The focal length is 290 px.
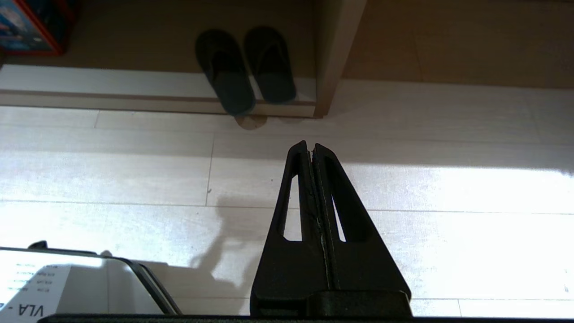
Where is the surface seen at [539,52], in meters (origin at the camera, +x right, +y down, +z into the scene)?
(0.824, -0.355, 0.942)

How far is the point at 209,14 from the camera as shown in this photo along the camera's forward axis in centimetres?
81.3

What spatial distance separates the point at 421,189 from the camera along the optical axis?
73.6cm

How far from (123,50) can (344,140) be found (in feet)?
2.045

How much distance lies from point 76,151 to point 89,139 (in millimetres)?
41

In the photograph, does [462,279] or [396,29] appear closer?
[462,279]

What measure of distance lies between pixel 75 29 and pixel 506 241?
4.037ft

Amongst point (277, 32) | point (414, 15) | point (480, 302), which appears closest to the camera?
point (480, 302)

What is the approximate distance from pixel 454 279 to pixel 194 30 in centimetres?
90.3

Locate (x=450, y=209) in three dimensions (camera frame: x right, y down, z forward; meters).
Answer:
(0.404, 0.122, 0.720)

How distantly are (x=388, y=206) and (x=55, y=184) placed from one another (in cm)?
80.3

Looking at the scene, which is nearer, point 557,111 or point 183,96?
point 183,96

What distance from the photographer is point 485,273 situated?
668mm

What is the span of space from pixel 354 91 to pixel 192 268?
0.628 meters

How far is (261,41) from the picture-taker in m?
0.756

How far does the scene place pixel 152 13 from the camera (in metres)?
0.800

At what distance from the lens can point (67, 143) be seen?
2.366ft

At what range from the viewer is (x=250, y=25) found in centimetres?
80.7

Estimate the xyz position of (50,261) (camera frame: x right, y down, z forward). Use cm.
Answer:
(-32.5, 13.7, 38.9)

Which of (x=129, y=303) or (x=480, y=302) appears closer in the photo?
(x=129, y=303)

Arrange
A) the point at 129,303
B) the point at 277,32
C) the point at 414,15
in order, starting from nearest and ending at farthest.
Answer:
the point at 129,303 < the point at 277,32 < the point at 414,15

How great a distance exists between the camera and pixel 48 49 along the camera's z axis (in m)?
0.707

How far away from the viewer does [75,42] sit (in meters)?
0.746
